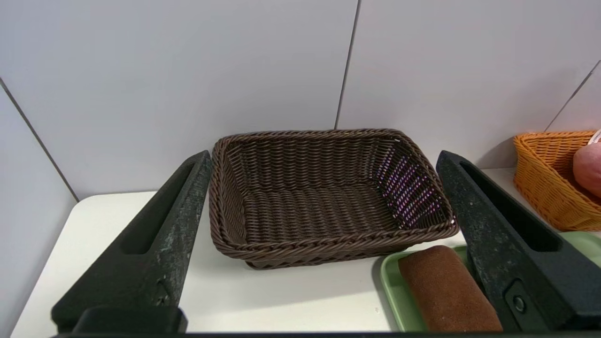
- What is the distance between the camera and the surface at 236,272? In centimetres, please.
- The surface at 236,272 sits about 39.9 centimetres away.
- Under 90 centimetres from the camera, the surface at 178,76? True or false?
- True
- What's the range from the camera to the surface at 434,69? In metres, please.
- Its depth is about 0.426 metres.
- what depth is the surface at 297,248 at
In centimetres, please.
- The depth is 32.4 centimetres.
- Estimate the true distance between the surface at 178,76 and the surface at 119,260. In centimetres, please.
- Estimated: 34.7 centimetres.
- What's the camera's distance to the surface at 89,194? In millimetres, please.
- About 475 millimetres from the camera.
